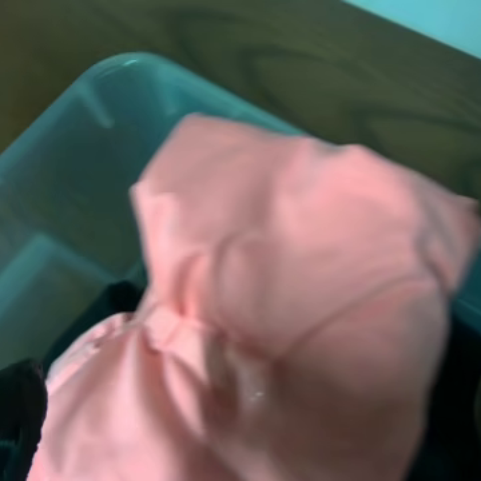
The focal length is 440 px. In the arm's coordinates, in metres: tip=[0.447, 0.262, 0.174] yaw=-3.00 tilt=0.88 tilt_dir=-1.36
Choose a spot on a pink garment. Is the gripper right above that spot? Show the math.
Pink garment: pixel (259, 378)
Where the gripper would land: (270, 410)
Gap right in the picture: about -0.004 m
Gap up in the picture: about 0.010 m
Picture right, in the arm's axes = (cos(yaw), sin(yaw)) = (cos(-3.00), sin(-3.00)) = (-0.990, -0.141)
Picture up, in the arm's axes = (-sin(yaw), cos(yaw)) = (0.141, -0.990)
Move = gap right * picture right + gap up * picture up = -0.004 * (-0.990, -0.141) + 0.010 * (0.141, -0.990) = (0.005, -0.009) m
Target = tip + move = (0.447, 0.262) + (0.005, -0.009) = (0.452, 0.253) m
Distance to move = sqrt(0.005^2 + (-0.009)^2) = 0.010 m
Lined up (within 0.02 m)? 0.010 < 0.02, so yes
